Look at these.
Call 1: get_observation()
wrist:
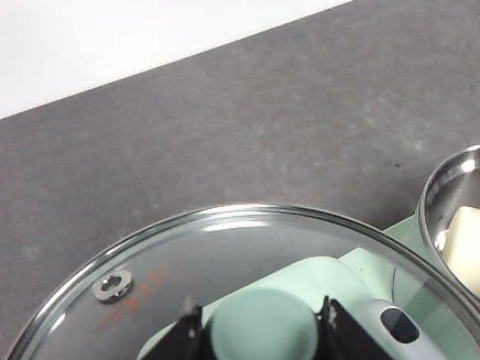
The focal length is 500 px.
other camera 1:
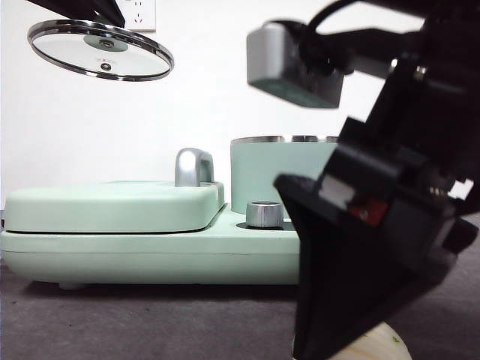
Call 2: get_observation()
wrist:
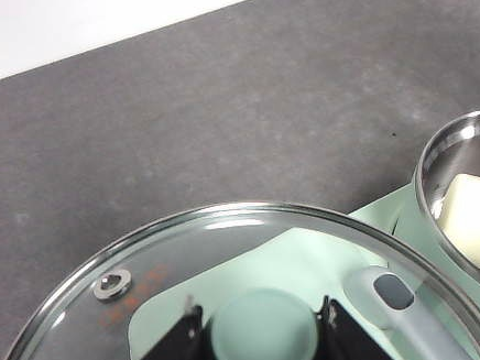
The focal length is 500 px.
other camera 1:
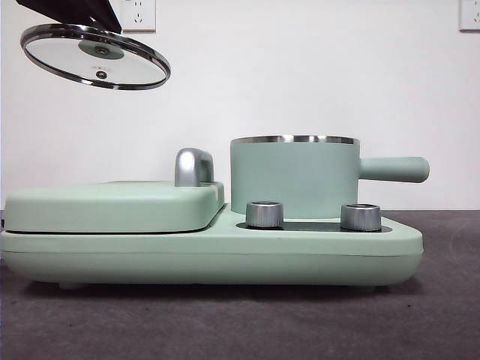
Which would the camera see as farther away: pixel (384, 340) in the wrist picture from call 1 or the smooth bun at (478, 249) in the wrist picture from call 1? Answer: The smooth bun at (478, 249) in the wrist picture from call 1.
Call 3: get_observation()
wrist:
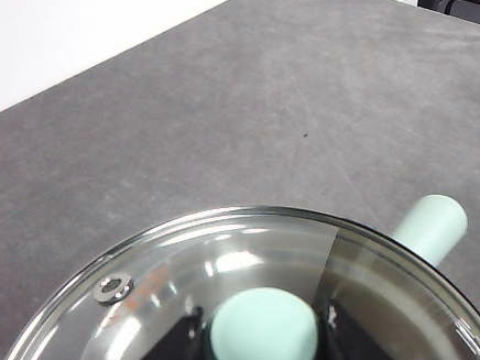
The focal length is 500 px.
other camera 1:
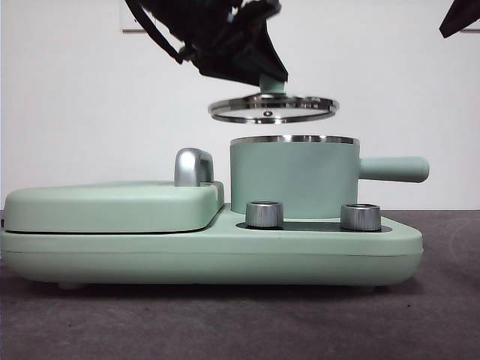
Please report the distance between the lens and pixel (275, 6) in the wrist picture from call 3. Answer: About 75.3 cm.
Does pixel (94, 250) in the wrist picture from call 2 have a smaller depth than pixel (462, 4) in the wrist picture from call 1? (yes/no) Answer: Yes.
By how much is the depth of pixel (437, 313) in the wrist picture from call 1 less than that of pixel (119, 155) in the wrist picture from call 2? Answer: 33.6 cm.
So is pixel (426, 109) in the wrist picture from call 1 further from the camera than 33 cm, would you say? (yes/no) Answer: Yes.
